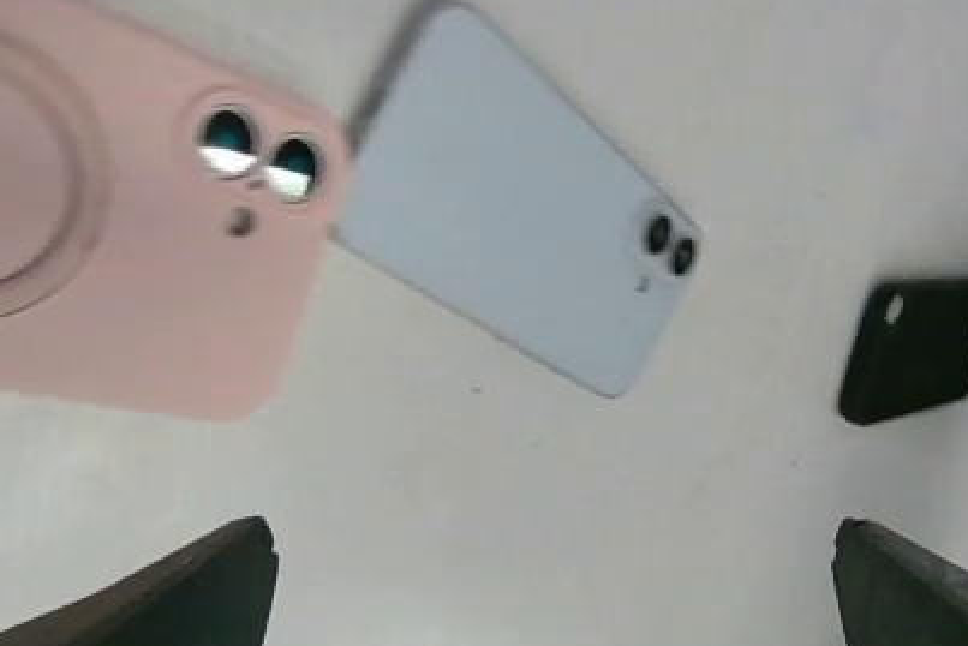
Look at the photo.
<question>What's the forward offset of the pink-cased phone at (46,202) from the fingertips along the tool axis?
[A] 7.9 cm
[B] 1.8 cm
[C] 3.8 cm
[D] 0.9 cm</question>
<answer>[A]</answer>
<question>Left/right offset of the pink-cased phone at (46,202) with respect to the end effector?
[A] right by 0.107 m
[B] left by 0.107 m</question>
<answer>[B]</answer>
